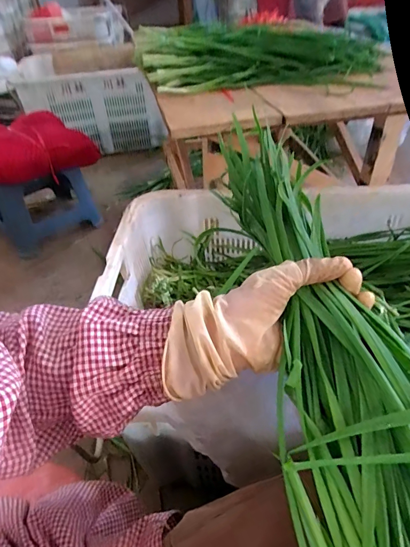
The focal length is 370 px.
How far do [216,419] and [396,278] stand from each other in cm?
43.9

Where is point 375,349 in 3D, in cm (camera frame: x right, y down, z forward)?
(11.5, 5.1, 24.8)

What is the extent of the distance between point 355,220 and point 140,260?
0.429 meters

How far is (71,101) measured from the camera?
5.232 feet

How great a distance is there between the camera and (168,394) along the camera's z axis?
0.821 ft

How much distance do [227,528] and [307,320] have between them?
0.165m

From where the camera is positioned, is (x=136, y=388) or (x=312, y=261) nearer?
(x=136, y=388)

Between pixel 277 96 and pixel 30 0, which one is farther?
pixel 30 0

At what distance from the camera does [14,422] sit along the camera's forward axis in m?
0.261

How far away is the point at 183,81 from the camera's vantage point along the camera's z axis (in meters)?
0.743

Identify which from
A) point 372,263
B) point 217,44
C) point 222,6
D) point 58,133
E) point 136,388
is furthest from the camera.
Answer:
point 222,6

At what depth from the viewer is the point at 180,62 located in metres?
0.738

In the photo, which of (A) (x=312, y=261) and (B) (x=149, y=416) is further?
(B) (x=149, y=416)

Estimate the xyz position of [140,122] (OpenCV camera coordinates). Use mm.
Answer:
(-297, -690, 1689)

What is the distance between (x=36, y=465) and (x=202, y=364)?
0.169 m

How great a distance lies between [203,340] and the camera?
24.0 centimetres

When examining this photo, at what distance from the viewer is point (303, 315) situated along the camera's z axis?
0.896ft

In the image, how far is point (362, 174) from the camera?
35.00 inches

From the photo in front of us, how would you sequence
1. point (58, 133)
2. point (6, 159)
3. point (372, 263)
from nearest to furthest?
point (372, 263) → point (6, 159) → point (58, 133)

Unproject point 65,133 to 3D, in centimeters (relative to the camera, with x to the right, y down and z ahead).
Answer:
(-43.3, -43.6, 114.9)

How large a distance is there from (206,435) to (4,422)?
23.5 cm

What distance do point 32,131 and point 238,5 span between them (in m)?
1.662

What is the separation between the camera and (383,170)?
85.6cm
